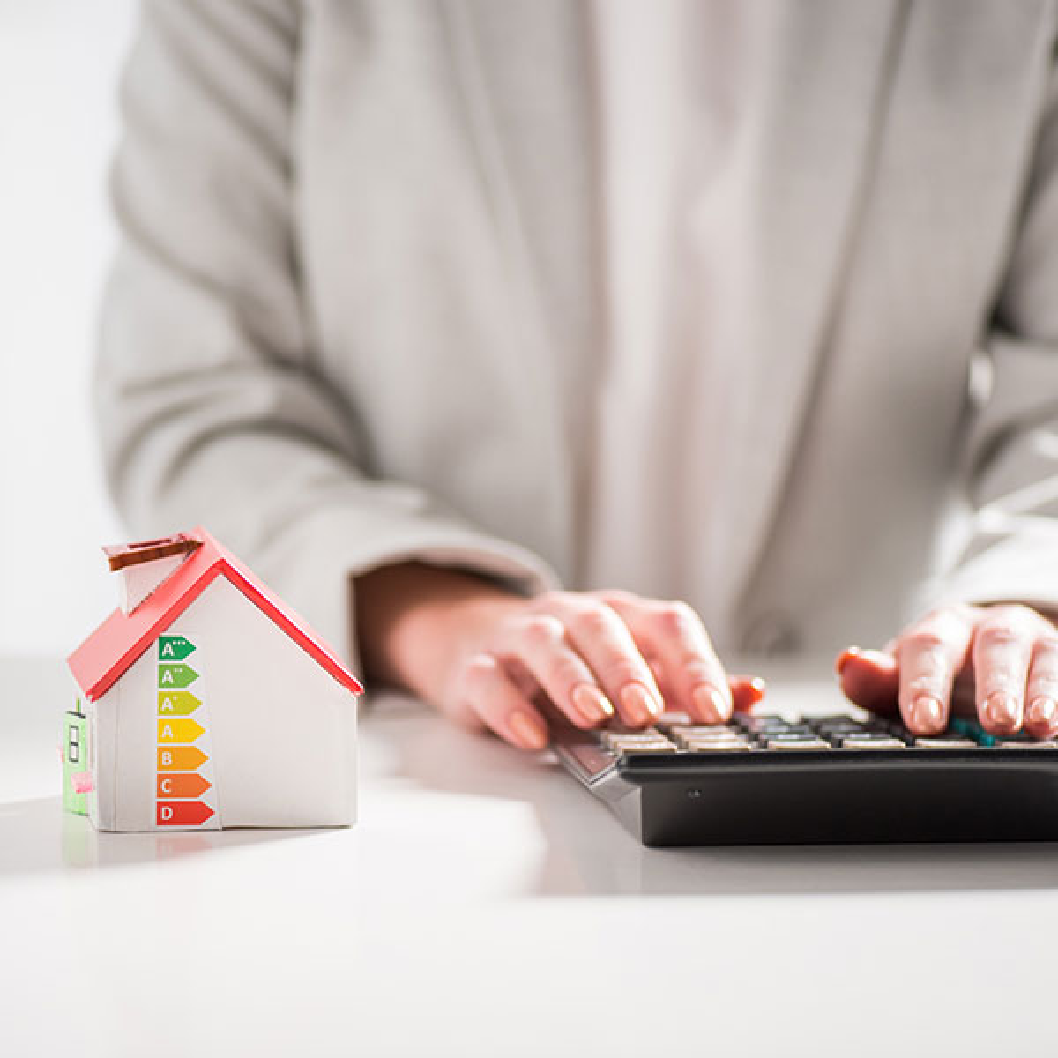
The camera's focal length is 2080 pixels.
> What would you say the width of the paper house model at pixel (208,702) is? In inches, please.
2.8 in
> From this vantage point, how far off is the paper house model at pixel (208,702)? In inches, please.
19.6 in
